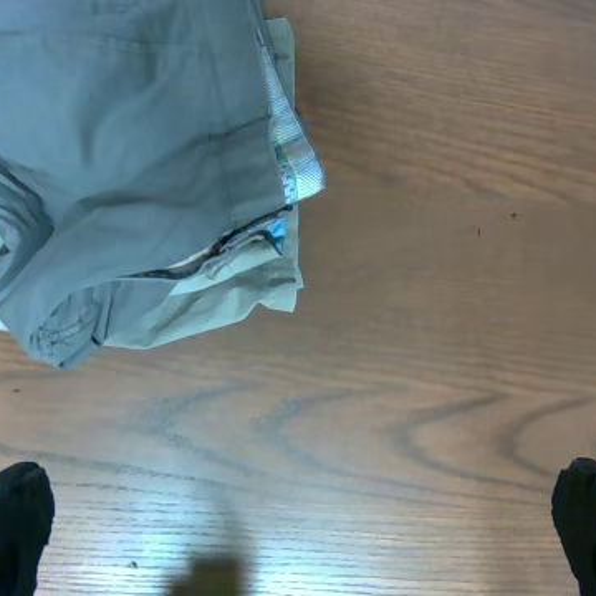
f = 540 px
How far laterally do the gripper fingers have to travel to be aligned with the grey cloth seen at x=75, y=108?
16.5cm left.

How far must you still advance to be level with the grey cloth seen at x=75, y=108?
33.5cm.

